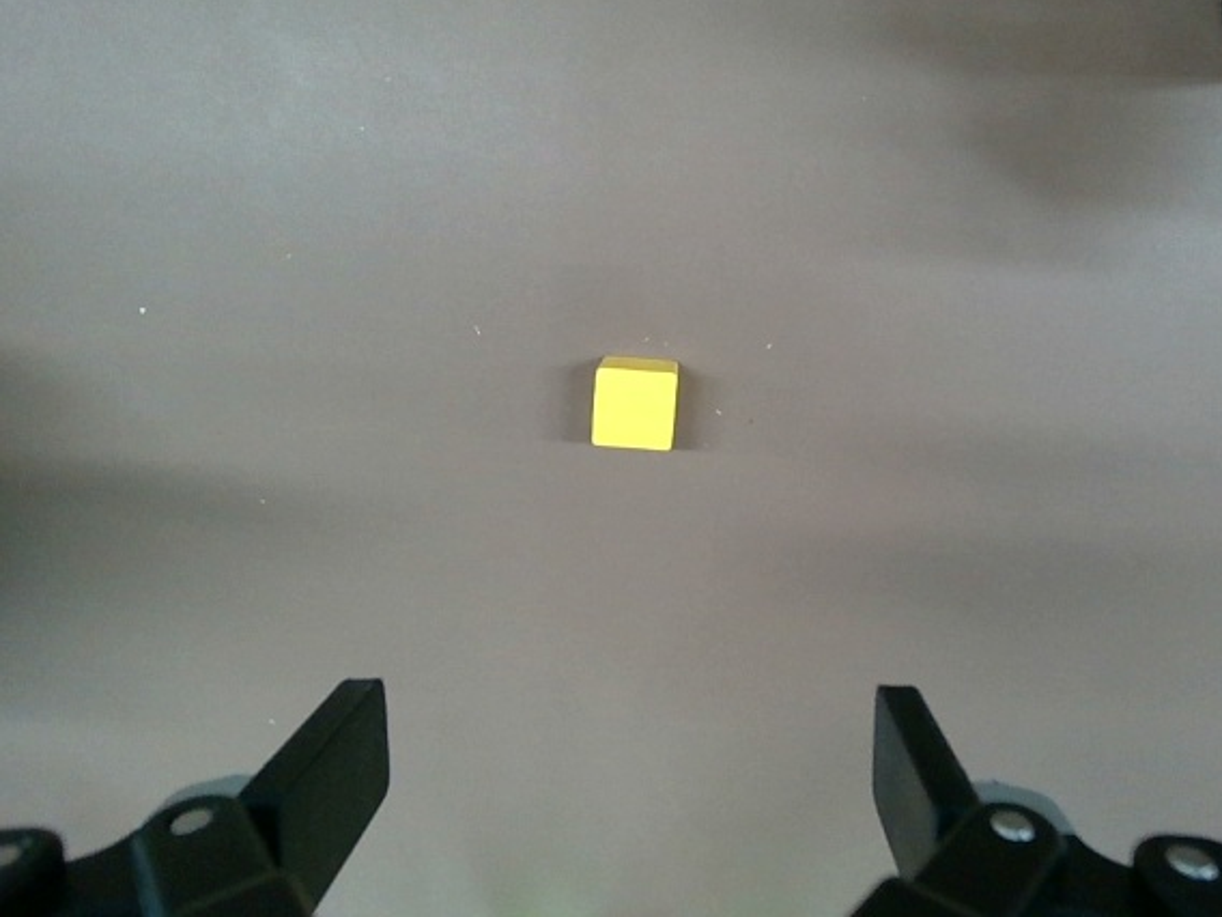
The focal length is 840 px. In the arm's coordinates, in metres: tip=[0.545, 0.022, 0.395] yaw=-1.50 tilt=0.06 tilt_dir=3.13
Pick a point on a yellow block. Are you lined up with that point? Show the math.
Yellow block: at (637, 388)
Going straight down, the gripper lands at: (673, 399)
Offset right in the picture ≈ -0.022 m
Offset up in the picture ≈ 0.008 m
Picture right, in the arm's axes = (cos(yaw), sin(yaw)) = (cos(-1.50), sin(-1.50)) = (0.071, -0.997)
Picture up, in the arm's axes = (-sin(yaw), cos(yaw)) = (0.997, 0.071)
Move = offset right × picture right + offset up × picture up = -0.022 × (0.071, -0.997) + 0.008 × (0.997, 0.071) = (0.006, 0.023) m
Target = tip + move = (0.545, 0.022) + (0.006, 0.023) = (0.551, 0.045) m
Distance to move = √(0.006² + 0.023²) = 0.024 m
Lined up (within 0.02 m)? 0.024 ≥ 0.02, so no
